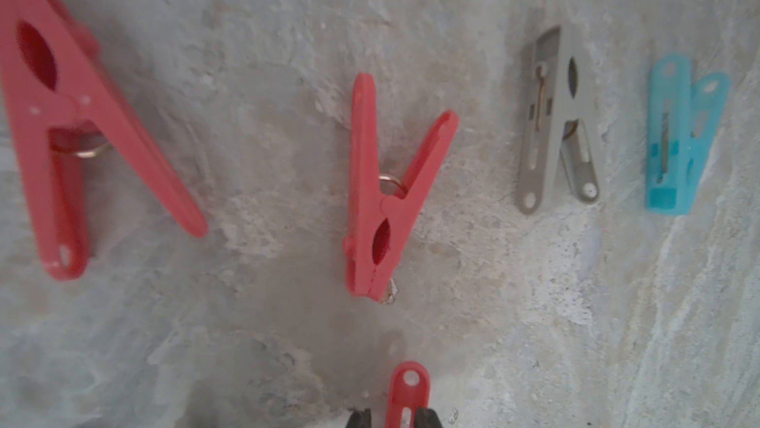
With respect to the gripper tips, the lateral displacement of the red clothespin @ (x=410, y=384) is 0.5 centimetres to the right.
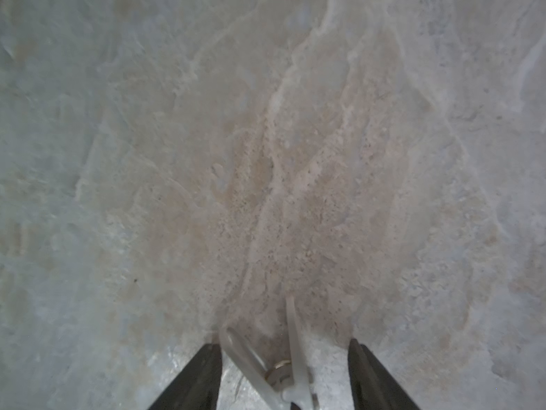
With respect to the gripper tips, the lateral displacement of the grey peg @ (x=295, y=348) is 0.3 centimetres to the right.
